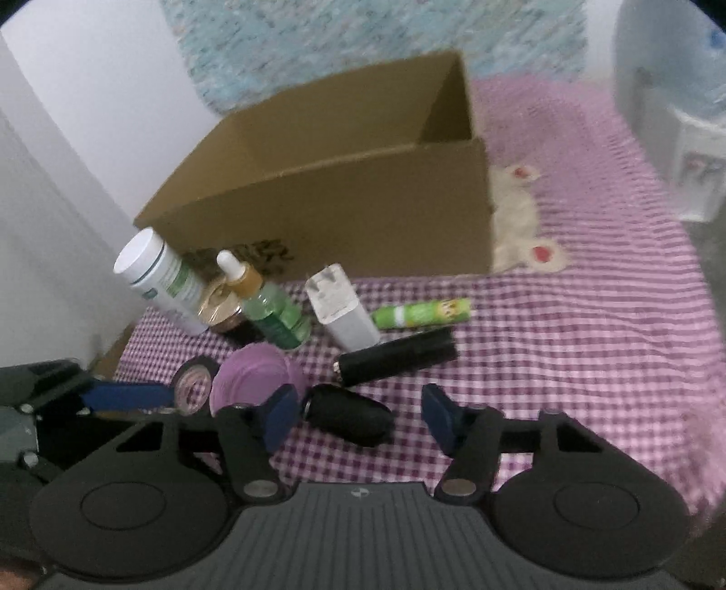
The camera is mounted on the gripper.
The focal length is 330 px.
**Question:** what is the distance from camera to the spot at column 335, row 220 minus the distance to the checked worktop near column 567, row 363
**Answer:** ~4.0cm

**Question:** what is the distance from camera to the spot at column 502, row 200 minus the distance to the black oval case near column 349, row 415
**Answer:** ~7.6cm

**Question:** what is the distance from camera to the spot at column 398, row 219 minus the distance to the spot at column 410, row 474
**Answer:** ~3.2cm

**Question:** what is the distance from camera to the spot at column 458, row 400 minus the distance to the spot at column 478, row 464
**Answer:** ~12.7cm

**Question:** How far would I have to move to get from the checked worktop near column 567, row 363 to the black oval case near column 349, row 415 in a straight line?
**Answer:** ~13.7cm

